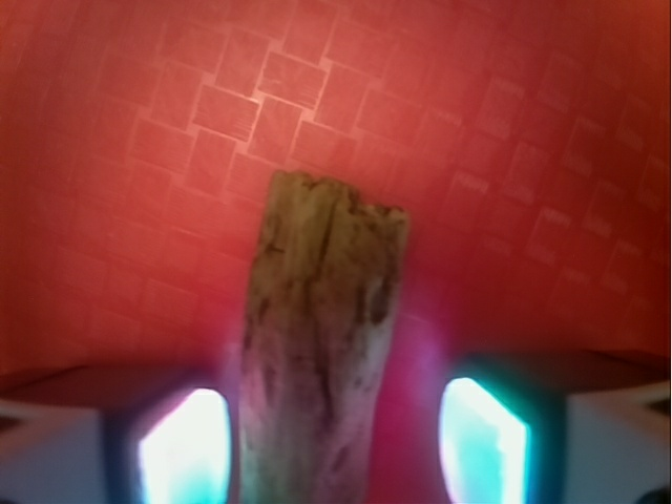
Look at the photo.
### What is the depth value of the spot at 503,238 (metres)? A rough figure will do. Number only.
0.07

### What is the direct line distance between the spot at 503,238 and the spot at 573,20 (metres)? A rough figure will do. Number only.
0.05

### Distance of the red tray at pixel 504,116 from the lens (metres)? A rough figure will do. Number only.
0.07

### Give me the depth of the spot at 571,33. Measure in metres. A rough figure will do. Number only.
0.06

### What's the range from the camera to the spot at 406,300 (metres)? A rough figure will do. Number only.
0.07

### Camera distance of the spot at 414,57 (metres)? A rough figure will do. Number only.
0.06

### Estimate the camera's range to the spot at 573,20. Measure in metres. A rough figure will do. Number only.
0.06

